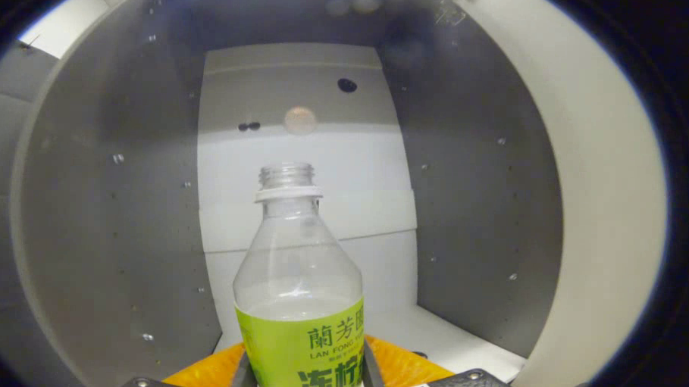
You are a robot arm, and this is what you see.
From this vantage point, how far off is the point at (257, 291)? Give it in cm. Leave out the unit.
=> 7.6
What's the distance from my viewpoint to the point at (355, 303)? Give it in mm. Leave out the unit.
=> 82
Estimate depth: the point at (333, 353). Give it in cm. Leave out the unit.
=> 7.1
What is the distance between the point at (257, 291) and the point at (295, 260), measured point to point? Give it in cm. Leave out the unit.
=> 1.9
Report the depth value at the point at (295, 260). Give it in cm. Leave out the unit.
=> 8.3
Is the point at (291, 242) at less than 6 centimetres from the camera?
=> No
